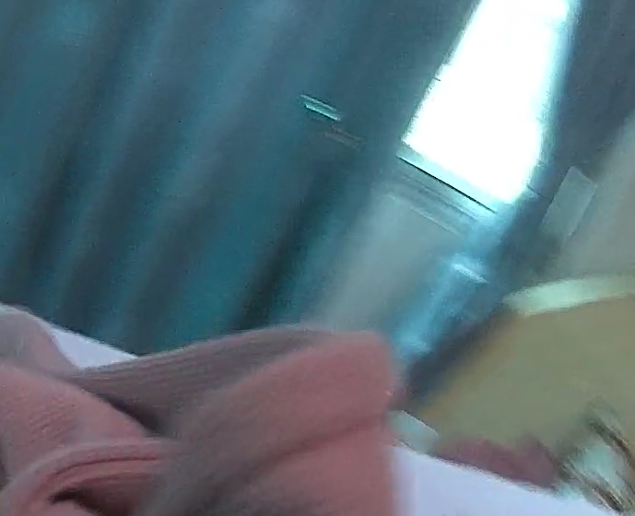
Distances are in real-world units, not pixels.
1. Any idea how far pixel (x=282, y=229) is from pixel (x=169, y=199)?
Roughly 0.22m.
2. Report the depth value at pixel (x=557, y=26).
Roughly 1.34m.
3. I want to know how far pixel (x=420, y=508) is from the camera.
Roughly 0.50m.
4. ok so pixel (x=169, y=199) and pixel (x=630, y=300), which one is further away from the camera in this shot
Pixel (x=630, y=300).
